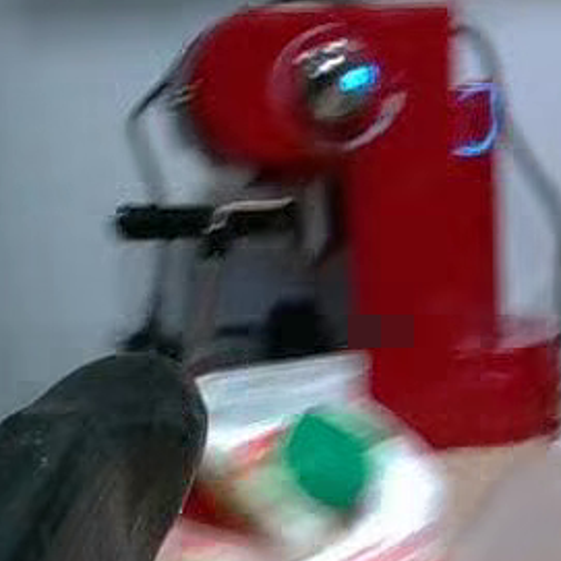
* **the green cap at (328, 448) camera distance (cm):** 22
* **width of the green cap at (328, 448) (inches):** 1
